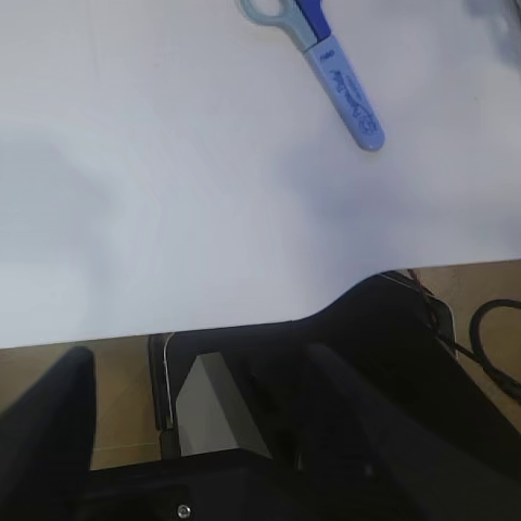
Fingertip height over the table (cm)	18
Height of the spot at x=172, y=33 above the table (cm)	0
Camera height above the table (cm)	30
